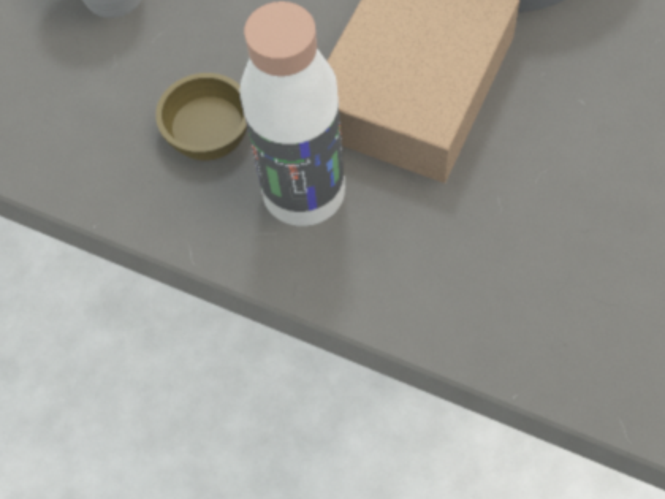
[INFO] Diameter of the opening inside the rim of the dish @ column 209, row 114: 2 inches
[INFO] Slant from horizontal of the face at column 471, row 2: 0°
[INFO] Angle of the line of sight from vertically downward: 27°
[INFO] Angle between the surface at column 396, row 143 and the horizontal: 90°
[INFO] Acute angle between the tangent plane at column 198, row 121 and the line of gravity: 90°
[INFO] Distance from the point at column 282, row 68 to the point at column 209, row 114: 6 inches
